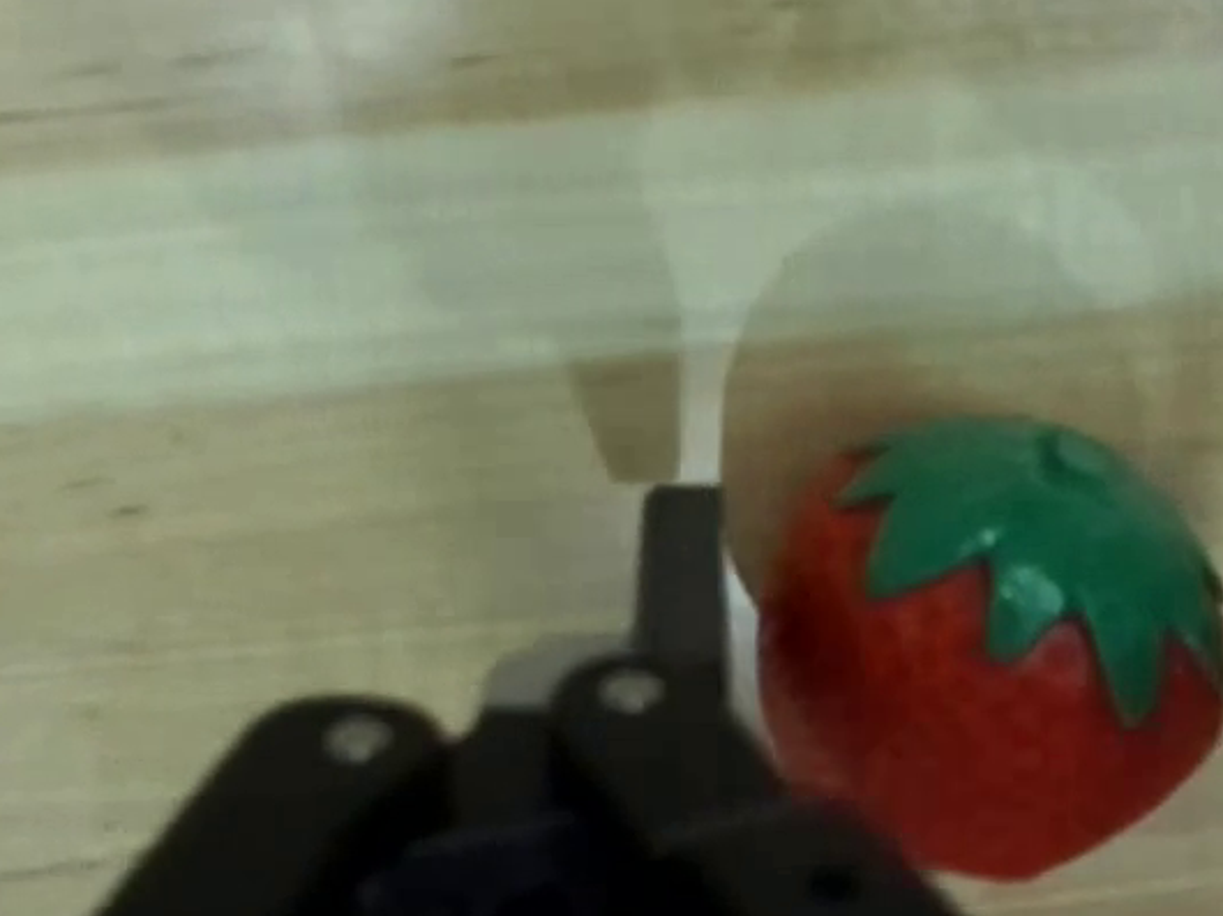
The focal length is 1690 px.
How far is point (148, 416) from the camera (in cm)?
17.4
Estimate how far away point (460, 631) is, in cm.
18.7
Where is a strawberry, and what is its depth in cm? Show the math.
Position in the image: (988, 612)
Edges: (993, 418), (993, 877)
Size in the image = 877 - 418 = 459 px
Actual size ≈ 4.2 cm
Depth = focal length * actual size / size in the image = 1690 * 4.2 / 459 = 15.5 cm
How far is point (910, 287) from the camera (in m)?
0.17
